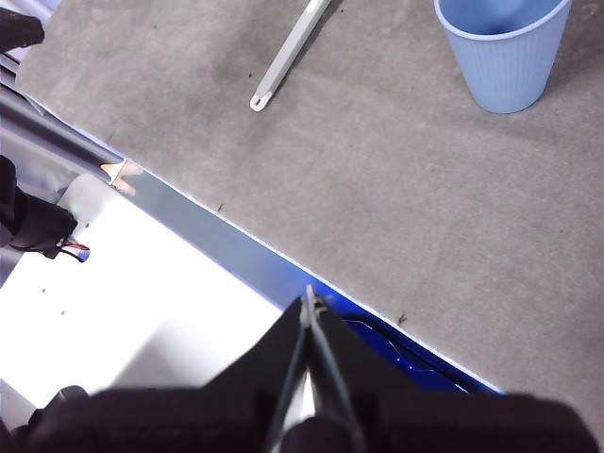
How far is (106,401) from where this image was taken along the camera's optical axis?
55 millimetres

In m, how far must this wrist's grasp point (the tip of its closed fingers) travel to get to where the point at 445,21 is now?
0.220

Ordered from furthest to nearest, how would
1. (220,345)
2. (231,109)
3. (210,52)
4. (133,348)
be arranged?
(210,52)
(231,109)
(133,348)
(220,345)

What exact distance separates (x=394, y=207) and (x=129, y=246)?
29.4 cm

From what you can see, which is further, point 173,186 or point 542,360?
point 173,186

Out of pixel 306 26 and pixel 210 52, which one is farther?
pixel 210 52

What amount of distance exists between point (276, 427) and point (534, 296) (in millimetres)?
274

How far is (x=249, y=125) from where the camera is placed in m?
0.452

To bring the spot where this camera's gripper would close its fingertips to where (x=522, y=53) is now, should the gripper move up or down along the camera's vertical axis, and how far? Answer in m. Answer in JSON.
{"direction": "up", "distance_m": 0.134}

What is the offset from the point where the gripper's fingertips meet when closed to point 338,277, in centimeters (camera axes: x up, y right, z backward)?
(-1.9, 2.5, -22.8)

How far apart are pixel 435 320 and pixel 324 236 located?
0.118 m

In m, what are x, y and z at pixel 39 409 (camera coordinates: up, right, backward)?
(-0.192, -0.282, -0.444)

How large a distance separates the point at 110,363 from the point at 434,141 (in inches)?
15.08

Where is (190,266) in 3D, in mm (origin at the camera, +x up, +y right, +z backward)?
(-42, -120, -429)

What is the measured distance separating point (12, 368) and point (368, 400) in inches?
22.17

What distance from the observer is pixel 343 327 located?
10.8 cm

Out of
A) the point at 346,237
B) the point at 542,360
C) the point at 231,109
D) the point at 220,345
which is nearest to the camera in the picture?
the point at 542,360

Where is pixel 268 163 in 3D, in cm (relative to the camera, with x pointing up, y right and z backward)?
(6.2, -4.1, -42.7)

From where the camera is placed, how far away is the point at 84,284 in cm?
47.9

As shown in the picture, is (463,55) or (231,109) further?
(231,109)

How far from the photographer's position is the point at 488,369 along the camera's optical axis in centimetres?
29.7

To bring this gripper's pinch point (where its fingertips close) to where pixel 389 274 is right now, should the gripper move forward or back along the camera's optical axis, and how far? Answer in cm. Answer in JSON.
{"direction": "forward", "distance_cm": 21.1}

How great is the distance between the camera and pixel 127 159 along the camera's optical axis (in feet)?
1.688

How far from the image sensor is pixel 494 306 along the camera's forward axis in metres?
0.307

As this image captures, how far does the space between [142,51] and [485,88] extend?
1.483 feet

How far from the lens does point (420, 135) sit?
0.369 meters

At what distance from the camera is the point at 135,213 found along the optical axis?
1.579 feet
